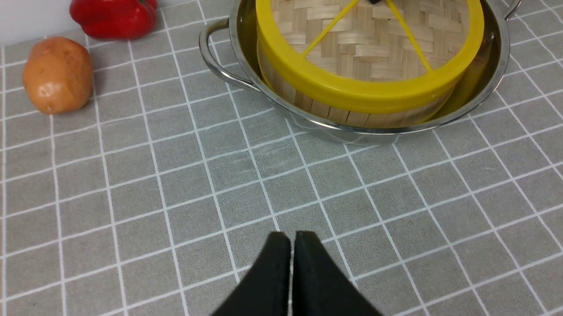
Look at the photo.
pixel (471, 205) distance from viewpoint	383 millimetres.
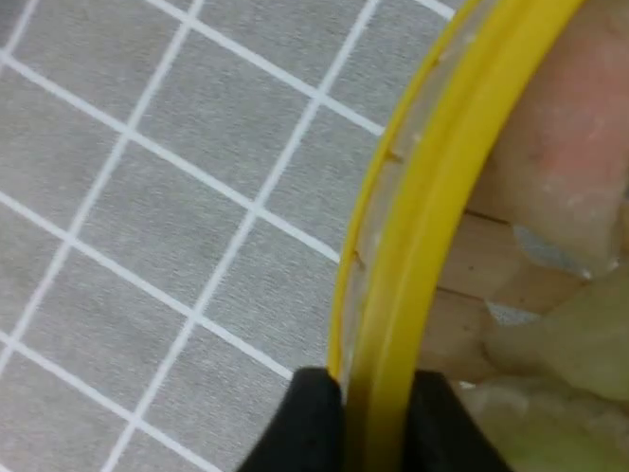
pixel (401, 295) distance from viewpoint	96 millimetres.
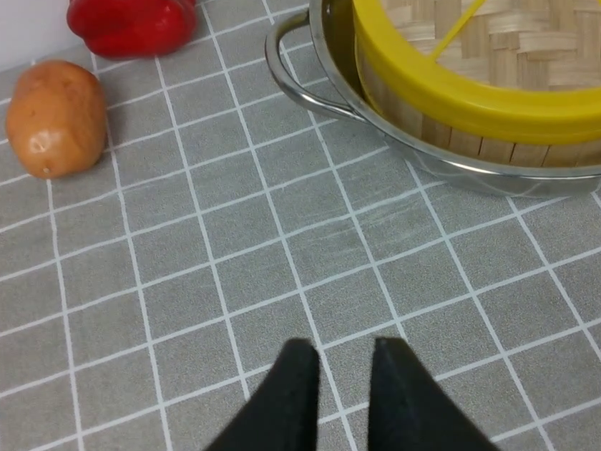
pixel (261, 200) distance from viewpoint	426 millimetres.
